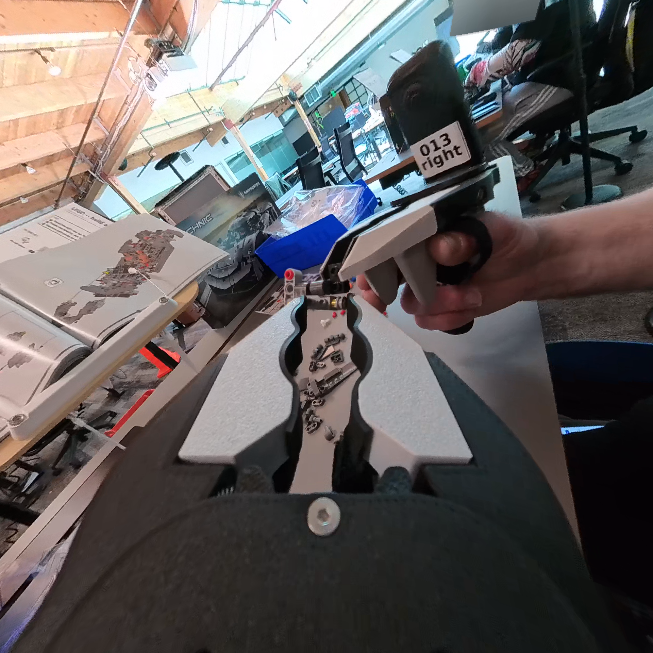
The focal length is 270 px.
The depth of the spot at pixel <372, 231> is 14.6cm.
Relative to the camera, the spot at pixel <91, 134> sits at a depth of 496.1cm.
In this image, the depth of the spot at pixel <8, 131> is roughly 398.7cm.
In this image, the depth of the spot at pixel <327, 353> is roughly 39.1cm.
